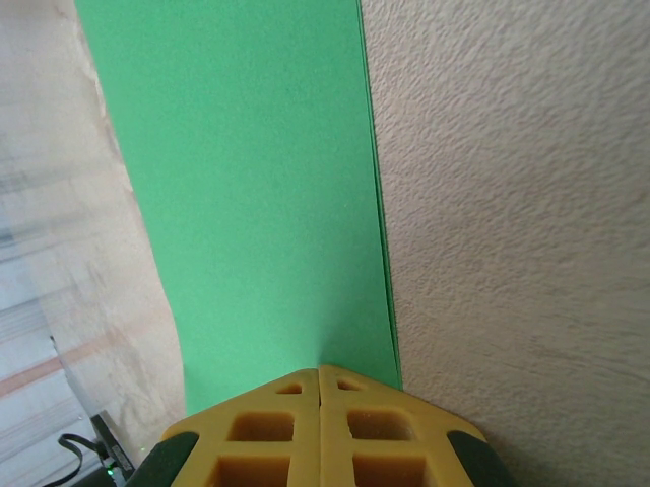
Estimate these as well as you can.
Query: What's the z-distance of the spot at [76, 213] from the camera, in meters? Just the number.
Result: 0.216
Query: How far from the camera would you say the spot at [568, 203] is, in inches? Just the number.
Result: 1.8
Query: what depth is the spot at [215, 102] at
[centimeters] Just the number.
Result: 8.5
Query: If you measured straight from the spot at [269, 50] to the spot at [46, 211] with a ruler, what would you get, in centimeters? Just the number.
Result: 28.2
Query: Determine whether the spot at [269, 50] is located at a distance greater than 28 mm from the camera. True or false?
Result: True
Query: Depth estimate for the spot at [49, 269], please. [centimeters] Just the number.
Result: 37.8
